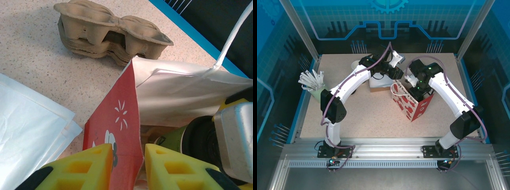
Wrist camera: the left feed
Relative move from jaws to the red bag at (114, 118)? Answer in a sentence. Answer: The fingertips need to go 11 millimeters to the left, 2 millimeters up and 30 millimeters forward.
